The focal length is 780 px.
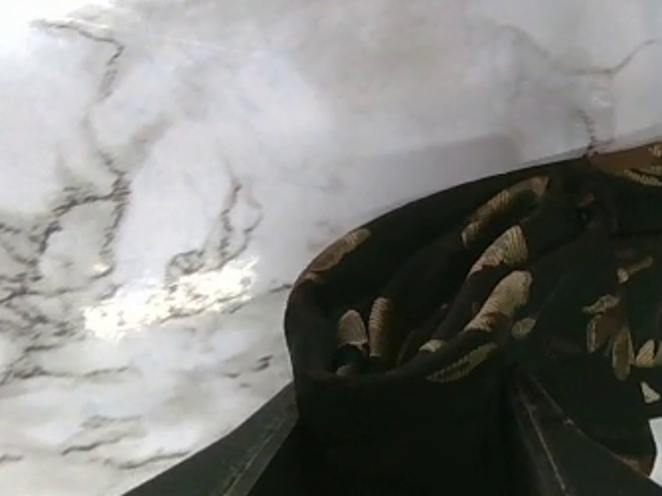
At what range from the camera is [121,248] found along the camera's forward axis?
17.9cm

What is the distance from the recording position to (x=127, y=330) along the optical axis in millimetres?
186

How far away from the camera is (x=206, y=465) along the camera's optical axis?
0.327 feet

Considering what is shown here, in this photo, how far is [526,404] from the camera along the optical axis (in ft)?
0.390

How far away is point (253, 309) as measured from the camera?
0.183 meters

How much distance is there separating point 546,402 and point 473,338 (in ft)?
0.056

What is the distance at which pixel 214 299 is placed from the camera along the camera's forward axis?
18.2cm

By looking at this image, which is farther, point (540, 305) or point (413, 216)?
point (413, 216)

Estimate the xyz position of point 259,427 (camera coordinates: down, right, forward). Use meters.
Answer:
(0.026, -0.010, 0.114)

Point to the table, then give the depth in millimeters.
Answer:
(107,107), 169 millimeters

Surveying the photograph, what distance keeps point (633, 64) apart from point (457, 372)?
8.9cm

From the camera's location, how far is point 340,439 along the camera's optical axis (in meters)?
0.117

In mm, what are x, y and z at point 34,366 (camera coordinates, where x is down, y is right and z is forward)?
(28, -68, 189)

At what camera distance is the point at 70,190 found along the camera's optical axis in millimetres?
175

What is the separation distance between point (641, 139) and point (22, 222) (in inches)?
5.37

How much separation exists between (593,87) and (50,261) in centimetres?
12.5

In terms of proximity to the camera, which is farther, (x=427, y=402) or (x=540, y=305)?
(x=540, y=305)

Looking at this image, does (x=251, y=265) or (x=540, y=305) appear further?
(x=251, y=265)
